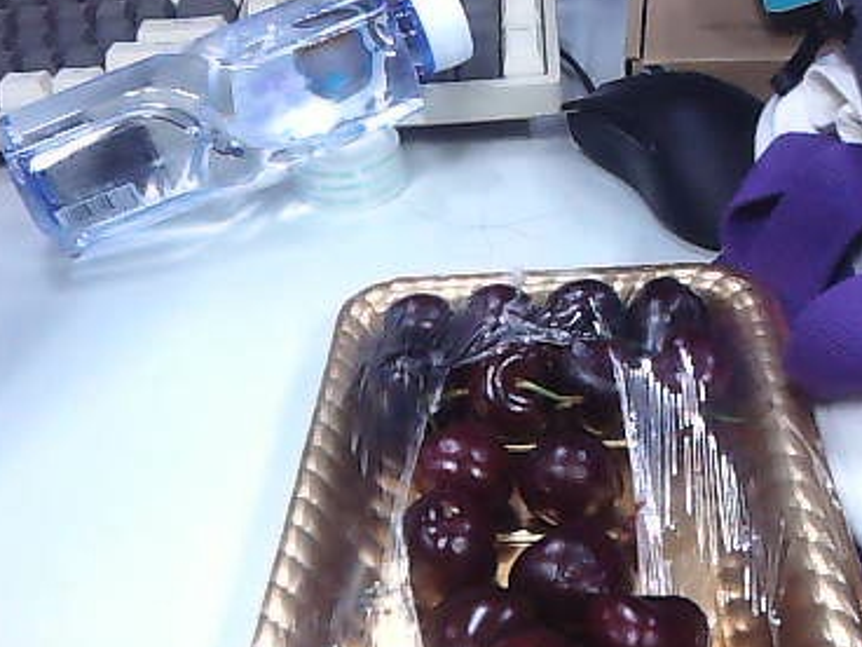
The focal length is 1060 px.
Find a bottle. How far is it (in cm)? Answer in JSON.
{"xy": [108, 155], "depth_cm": 40.4}
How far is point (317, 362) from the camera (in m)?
0.357
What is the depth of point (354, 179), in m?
0.436
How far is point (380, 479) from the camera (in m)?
0.295
